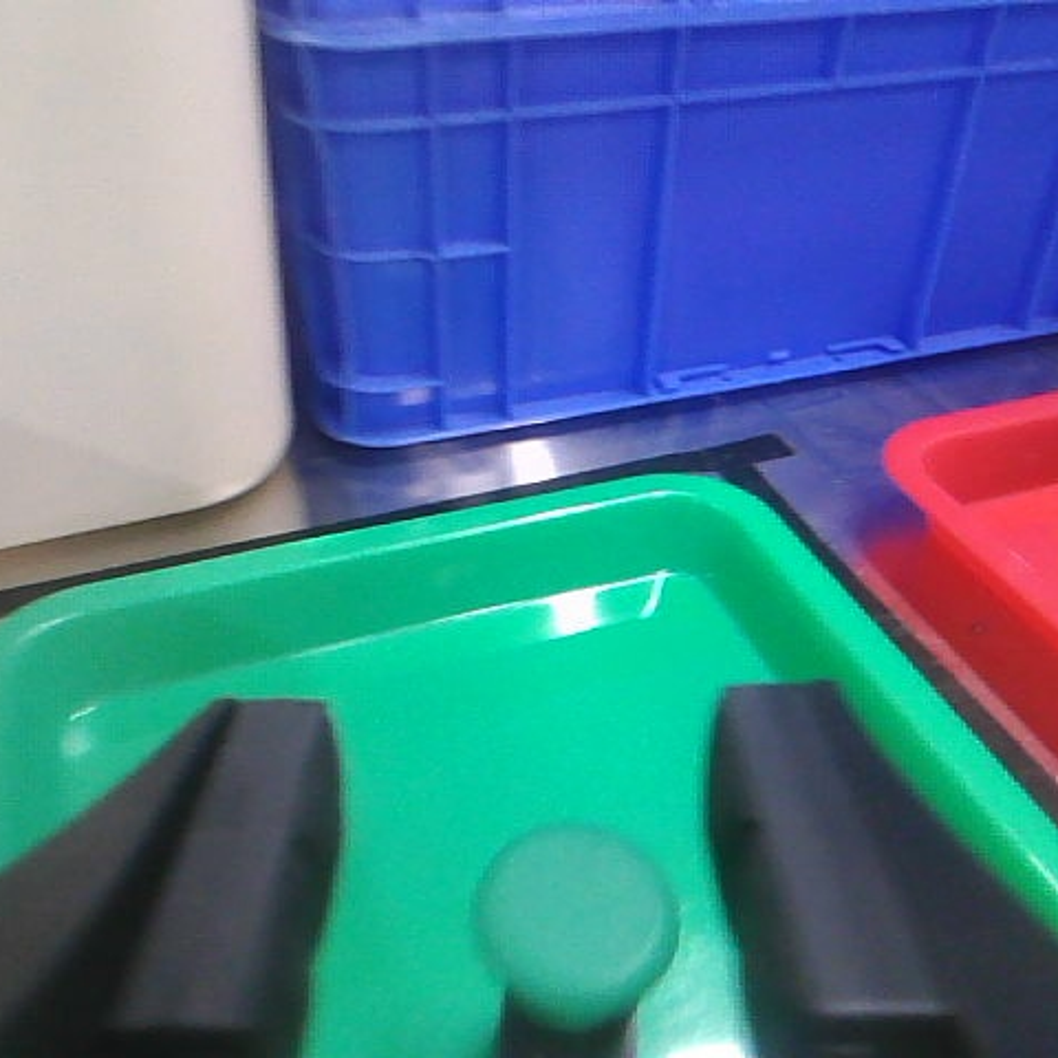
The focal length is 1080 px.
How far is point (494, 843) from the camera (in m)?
0.301
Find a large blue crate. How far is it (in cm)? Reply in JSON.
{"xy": [571, 208], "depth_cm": 41.9}
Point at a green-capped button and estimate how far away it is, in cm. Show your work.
Pixel: (576, 909)
Edge pixels: (503, 852), (643, 992)
Size in the image = sqrt((643 - 503)**2 + (992 - 852)**2) = 198 px
Physical size ~ 3.6 cm
Distance from the camera = focal length * physical size / size in the image = 1080 * 3.6 / 198 = 19.6 cm
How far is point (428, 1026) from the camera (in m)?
0.259
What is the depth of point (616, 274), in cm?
44.3
